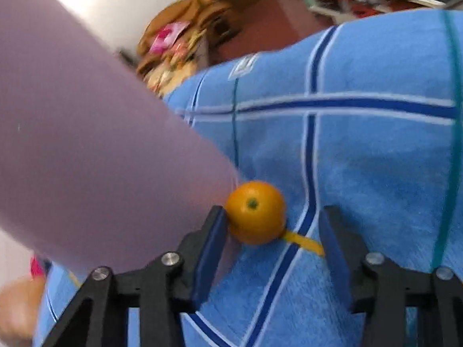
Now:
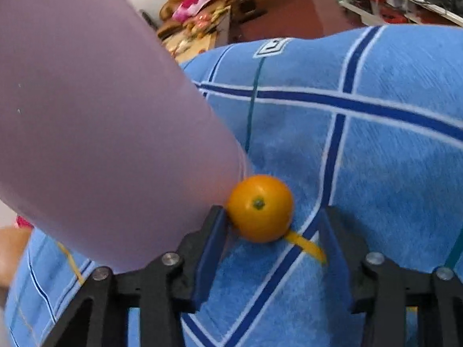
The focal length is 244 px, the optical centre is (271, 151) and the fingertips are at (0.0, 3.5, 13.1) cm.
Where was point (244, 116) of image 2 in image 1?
[229, 136]
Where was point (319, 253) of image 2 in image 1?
[316, 247]
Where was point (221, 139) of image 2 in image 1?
[211, 158]
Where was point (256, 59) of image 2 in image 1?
[230, 80]
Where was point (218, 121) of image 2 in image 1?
[206, 143]
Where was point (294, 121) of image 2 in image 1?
[273, 130]
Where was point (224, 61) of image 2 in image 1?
[204, 86]
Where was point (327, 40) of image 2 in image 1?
[292, 48]
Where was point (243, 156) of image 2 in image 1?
[234, 171]
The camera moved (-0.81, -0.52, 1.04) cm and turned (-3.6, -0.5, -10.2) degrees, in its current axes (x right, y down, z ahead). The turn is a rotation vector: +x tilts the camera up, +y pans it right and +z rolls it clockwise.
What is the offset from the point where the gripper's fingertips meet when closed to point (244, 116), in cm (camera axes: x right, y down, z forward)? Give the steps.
In image 1: (229, 136)
Lens distortion: small
Without the rotation = (229, 136) rotated by (3.6, 0.5, 10.2) degrees = (236, 114)
Shift in x = 236 - 244 = -8 px, too small to triangulate
Depth ~ 18.4 cm
Right of the camera = (x - centre x) * depth / focal length = (244 - 271) * 18.4 / 244 = -2.0 cm
Down from the camera = (y - centre y) * depth / focal length = (116 - 151) * 18.4 / 244 = -2.6 cm
Offset = (right, down, depth) - fingertips = (-2.0, -2.6, 18.4) - (0.0, 3.5, 13.1) = (-2.0, -6.1, 5.3) cm
Would the fingertips close on that exact spot? no
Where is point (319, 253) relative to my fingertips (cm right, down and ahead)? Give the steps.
In image 1: (316, 247)
Lens distortion: too large to triangulate
Depth ~ 11.3 cm
Right of the camera ~ 2.4 cm
Down from the camera ~ 5.1 cm
Offset = (right, down, depth) - fingertips = (2.4, 5.1, 11.3) - (0.0, 3.5, 13.1) = (2.4, 1.6, -1.8) cm
Would the fingertips close on that exact spot? maybe
